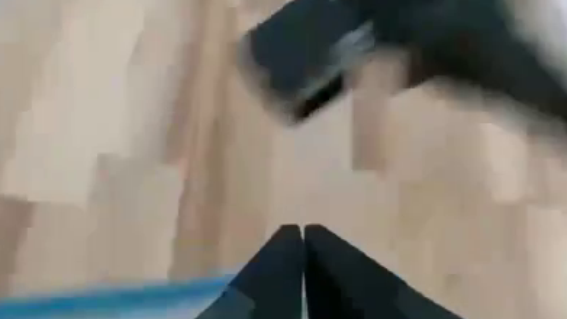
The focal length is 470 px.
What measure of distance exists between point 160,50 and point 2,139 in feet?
0.41

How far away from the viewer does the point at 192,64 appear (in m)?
0.35

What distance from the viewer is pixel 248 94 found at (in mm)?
341

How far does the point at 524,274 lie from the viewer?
304 millimetres

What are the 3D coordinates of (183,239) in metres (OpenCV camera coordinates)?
(-0.060, 0.048, 0.277)

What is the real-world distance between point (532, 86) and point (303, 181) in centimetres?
16.2

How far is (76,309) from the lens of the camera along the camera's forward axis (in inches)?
9.59

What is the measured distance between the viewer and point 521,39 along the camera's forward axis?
17.5 cm

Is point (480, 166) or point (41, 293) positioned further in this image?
point (480, 166)

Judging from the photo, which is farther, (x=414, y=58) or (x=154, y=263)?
(x=154, y=263)

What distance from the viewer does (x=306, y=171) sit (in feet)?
1.04

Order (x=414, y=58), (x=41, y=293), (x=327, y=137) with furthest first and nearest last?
(x=327, y=137) > (x=41, y=293) > (x=414, y=58)

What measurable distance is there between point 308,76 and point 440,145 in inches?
8.27

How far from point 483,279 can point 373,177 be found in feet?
0.31

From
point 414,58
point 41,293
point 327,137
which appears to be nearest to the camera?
point 414,58

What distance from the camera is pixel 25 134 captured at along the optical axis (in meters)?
0.29

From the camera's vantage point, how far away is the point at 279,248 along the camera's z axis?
3.55 inches

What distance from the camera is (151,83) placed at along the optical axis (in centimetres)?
33.2

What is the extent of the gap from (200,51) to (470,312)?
256 mm

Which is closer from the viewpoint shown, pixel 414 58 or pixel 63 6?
pixel 414 58

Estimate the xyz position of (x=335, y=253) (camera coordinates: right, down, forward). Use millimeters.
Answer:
(10, 18, 88)

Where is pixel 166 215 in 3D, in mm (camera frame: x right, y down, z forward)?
(-72, 34, 283)

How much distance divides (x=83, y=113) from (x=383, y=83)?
0.732 feet
